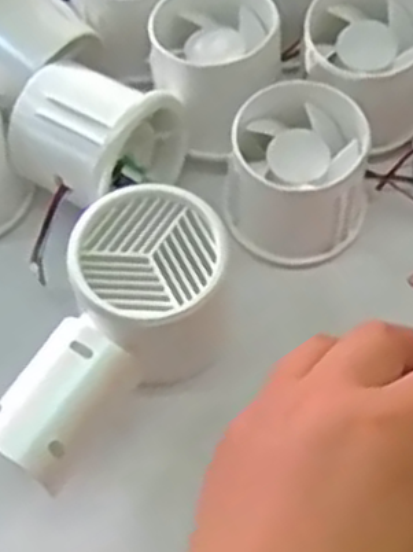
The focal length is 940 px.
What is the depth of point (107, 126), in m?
0.35
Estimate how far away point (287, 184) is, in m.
0.35
